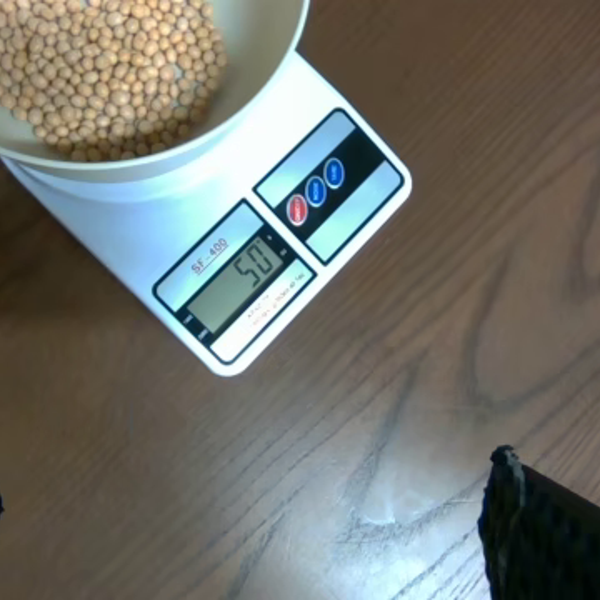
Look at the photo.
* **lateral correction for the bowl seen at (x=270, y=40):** right
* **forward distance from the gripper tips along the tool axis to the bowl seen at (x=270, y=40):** 0.18 meters
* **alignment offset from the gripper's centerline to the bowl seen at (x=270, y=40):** 0.01 meters to the right; 0.07 meters up
